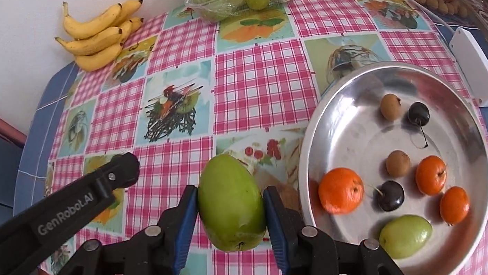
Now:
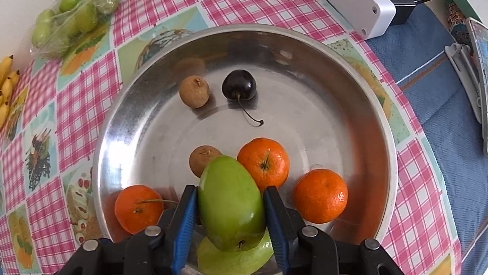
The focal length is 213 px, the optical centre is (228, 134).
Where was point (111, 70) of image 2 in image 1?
[299, 57]
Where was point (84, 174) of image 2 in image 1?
[257, 144]
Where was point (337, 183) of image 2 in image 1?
[466, 197]
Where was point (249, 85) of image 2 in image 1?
[427, 116]
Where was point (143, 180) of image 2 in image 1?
[335, 166]
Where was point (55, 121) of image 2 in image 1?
[211, 80]
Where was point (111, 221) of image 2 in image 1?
[311, 196]
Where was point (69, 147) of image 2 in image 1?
[234, 111]
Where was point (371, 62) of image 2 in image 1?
[481, 124]
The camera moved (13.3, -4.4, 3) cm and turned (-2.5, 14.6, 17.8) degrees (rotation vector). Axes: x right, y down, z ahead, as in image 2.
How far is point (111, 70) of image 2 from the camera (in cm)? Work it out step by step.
Match in image 1: (299, 57)
Lens distortion: too large to triangulate
Depth ≈ 22.5 cm
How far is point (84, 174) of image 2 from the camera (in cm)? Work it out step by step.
Match in image 1: (257, 144)
Lens distortion: too large to triangulate
Depth ≈ 19.4 cm
